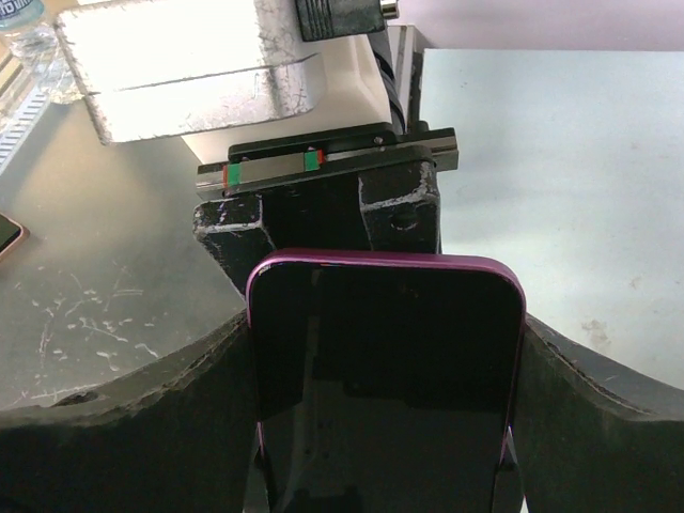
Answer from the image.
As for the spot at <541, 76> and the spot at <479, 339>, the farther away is the spot at <541, 76>.
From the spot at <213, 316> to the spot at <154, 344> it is 0.055 m.
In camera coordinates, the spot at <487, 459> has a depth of 0.127 m.
